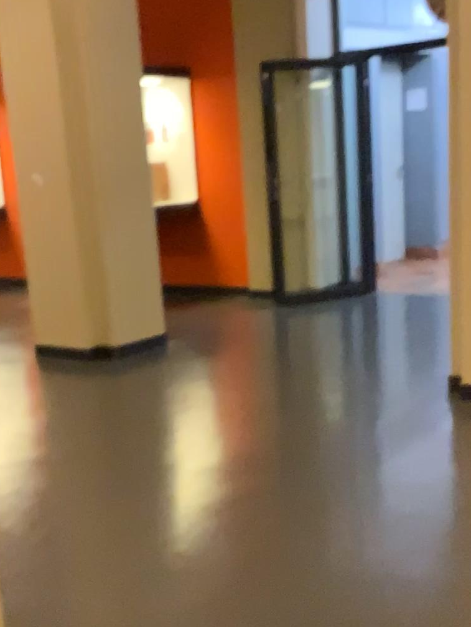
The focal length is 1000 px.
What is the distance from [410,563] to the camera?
334 cm

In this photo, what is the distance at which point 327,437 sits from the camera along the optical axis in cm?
483

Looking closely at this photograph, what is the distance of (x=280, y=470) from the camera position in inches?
172

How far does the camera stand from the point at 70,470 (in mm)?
4511

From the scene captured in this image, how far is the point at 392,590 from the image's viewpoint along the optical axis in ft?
10.3

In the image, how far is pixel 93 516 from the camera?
3.92m
